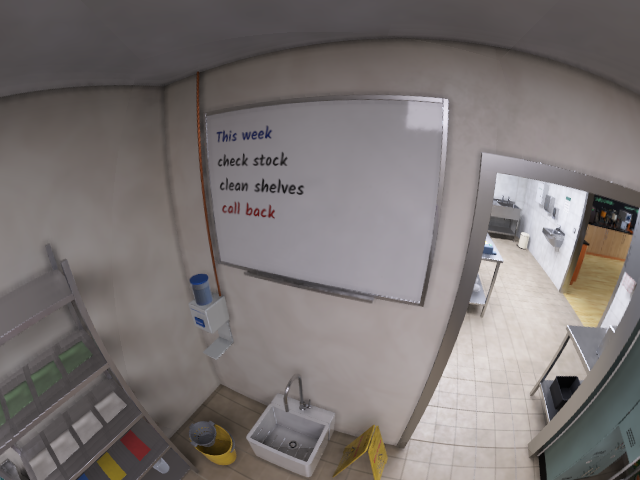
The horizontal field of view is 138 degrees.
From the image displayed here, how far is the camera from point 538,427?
142.3cm

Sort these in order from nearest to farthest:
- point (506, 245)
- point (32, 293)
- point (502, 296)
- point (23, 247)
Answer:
point (32, 293), point (23, 247), point (502, 296), point (506, 245)

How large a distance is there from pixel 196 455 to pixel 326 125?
2.482m

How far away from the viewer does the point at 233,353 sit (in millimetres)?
1913

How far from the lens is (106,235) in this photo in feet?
3.774

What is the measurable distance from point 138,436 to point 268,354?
114.6 centimetres

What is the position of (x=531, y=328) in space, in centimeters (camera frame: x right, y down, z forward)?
(294.7, 123.3, 272.9)

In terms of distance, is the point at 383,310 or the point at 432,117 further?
the point at 383,310

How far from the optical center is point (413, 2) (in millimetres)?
505

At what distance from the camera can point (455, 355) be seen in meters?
2.545

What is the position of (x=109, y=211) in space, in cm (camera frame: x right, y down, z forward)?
(-117.5, -15.9, 115.1)

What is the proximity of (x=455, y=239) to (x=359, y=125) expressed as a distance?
0.607 metres

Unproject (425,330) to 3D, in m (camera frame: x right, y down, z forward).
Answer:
(0.524, 0.450, 1.196)

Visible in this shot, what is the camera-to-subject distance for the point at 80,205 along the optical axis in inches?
38.23

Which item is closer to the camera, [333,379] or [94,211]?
[94,211]

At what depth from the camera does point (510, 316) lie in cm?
304.5

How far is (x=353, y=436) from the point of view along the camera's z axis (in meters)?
1.765

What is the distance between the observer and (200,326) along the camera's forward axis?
1602 mm

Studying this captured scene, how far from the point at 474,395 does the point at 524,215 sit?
5.837m

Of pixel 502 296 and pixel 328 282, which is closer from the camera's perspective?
pixel 328 282

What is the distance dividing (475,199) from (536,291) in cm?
428.3

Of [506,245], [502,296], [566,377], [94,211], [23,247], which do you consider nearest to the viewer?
[23,247]

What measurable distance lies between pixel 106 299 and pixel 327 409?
170.4 centimetres
